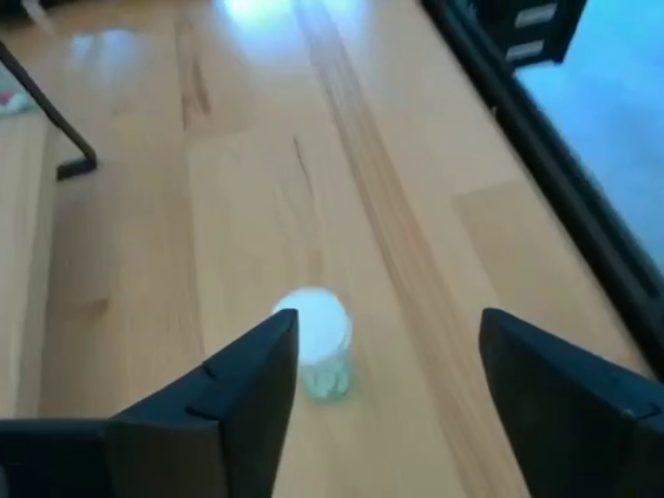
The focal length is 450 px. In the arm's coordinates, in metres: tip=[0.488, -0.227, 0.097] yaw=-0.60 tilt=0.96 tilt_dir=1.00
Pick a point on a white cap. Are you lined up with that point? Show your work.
White cap: at (324, 318)
Going straight down, the gripper lands at: (376, 429)
Gap right in the image ≈ -0.018 m
Gap up in the image ≈ 0.021 m
Image right, in the arm's axes = (cos(yaw), sin(yaw)) = (cos(-0.60), sin(-0.60)) = (0.825, -0.565)
Image up, in the arm's axes = (-sin(yaw), cos(yaw)) = (0.565, 0.825)
Move = gap right × image right + gap up × image up = -0.018 × (0.825, -0.565) + 0.021 × (0.565, 0.825) = (-0.003, 0.027) m
New position = tip + move = (0.488, -0.227) + (-0.003, 0.027) = (0.485, -0.200) m
Distance to move = √((-0.003)² + 0.027²) = 0.027 m
Lined up (within 0.02 m)? 0.027 ≥ 0.02, so no
